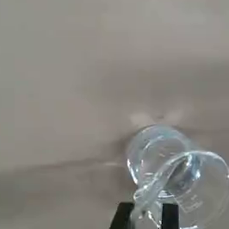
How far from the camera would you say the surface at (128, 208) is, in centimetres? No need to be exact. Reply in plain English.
The estimated depth of the surface at (128, 208) from the camera is 15 centimetres.
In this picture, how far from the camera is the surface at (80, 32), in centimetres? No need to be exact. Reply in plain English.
The surface at (80, 32) sits 24 centimetres from the camera.
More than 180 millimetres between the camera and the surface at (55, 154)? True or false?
True
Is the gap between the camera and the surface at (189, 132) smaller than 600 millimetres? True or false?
True
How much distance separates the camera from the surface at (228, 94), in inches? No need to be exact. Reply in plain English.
The range from the camera to the surface at (228, 94) is 11 inches.
